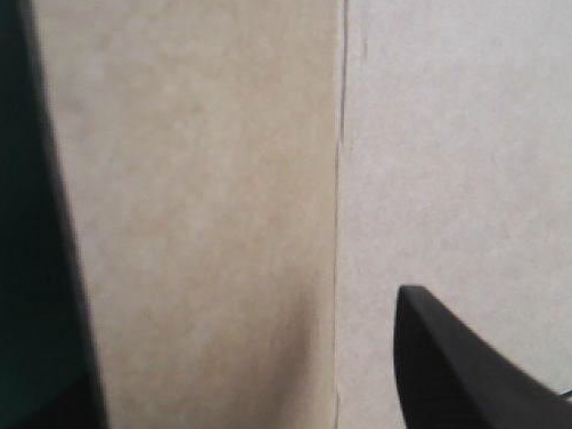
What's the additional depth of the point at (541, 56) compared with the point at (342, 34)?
approximately 3.3 cm
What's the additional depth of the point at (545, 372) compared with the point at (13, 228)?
approximately 10.5 cm
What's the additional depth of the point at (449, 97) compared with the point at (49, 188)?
approximately 4.2 cm
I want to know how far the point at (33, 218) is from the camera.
approximately 12.8 cm
